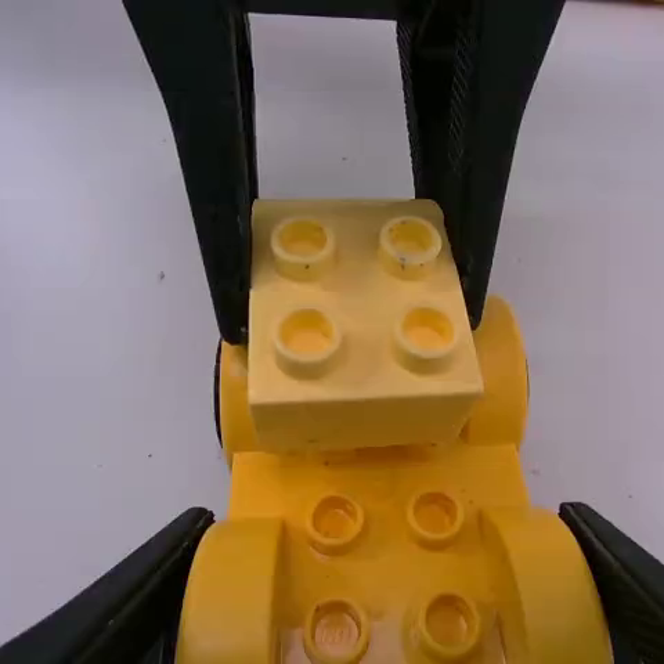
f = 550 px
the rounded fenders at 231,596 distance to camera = 69mm
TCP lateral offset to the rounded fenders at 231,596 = 21mm left
